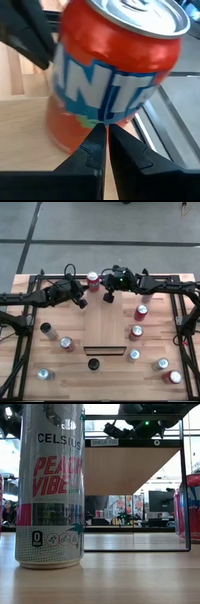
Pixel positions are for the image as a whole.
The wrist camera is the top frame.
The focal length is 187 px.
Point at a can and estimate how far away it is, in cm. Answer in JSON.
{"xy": [111, 68], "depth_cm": 8.6}
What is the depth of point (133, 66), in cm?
8.5
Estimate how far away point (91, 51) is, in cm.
8.3
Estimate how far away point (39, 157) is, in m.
0.15
